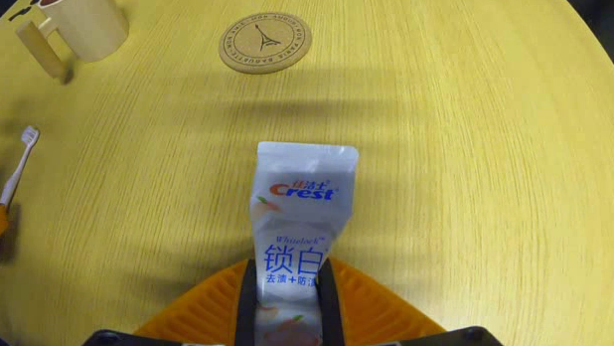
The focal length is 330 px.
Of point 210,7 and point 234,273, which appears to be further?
point 210,7

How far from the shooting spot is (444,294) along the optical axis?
7.64 inches

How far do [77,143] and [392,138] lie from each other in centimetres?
29.8

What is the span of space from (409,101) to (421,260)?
149 millimetres

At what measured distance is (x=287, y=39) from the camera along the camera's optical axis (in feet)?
0.966

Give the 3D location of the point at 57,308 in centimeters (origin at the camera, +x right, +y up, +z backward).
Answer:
(-21.3, -15.1, -19.3)

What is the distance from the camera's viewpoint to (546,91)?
0.815ft

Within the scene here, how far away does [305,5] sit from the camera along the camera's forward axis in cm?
32.2

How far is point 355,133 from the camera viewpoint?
25.2cm

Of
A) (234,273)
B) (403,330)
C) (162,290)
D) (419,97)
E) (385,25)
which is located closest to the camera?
(403,330)

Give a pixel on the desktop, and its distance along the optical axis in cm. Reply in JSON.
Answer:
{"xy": [491, 156], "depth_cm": 23.1}

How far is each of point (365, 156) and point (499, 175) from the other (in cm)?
11.3

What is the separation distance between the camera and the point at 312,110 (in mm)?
265

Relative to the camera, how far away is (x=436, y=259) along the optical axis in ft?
0.673

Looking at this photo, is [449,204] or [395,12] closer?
[449,204]

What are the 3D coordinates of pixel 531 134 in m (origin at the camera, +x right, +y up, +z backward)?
(0.202, 0.029, -0.234)

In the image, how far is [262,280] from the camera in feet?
0.415

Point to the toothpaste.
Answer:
(299,226)

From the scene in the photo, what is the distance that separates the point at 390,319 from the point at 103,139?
290 mm
